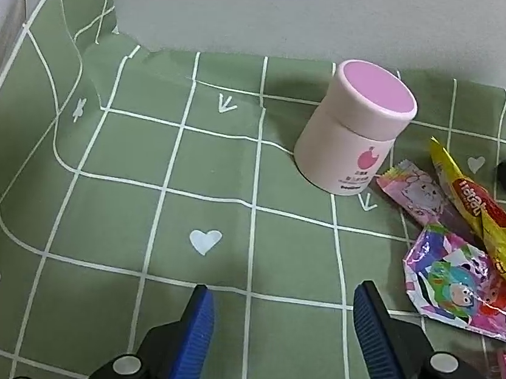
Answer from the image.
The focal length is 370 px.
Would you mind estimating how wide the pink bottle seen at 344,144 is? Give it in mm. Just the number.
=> 48
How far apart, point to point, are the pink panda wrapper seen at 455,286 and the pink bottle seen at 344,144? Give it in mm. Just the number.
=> 114
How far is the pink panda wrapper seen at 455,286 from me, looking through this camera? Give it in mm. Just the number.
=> 214
